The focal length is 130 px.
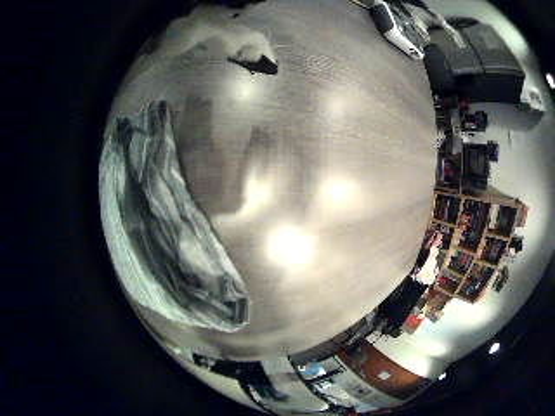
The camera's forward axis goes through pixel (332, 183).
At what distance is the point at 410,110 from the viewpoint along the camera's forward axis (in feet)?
0.758

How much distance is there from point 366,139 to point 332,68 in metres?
0.104

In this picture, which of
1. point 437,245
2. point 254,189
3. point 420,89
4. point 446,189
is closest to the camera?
point 254,189

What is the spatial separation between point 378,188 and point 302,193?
12.0 cm

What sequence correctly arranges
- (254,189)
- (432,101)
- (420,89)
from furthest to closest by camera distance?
(432,101)
(420,89)
(254,189)

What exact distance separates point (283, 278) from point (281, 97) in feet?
0.643

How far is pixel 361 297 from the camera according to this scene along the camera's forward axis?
222 mm

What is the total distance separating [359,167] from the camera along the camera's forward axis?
16.7 cm

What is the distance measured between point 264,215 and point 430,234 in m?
1.472

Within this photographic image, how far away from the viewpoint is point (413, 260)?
0.358 m

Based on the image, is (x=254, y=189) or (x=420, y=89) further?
(x=420, y=89)

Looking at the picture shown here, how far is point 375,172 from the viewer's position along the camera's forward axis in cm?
18.5

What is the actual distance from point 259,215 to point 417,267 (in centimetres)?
144.7

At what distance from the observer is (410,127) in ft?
0.765

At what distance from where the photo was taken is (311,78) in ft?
0.386

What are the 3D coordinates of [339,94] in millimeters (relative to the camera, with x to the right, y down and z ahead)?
(7, -107, 138)

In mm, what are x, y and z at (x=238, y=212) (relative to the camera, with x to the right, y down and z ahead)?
(-84, 26, 99)

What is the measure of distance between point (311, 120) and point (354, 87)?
0.279 ft

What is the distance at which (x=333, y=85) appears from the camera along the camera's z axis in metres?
0.133

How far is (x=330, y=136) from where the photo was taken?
139mm

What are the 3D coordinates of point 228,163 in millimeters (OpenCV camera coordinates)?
(-88, -16, 90)

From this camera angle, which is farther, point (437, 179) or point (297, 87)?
point (437, 179)

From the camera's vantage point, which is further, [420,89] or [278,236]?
[420,89]
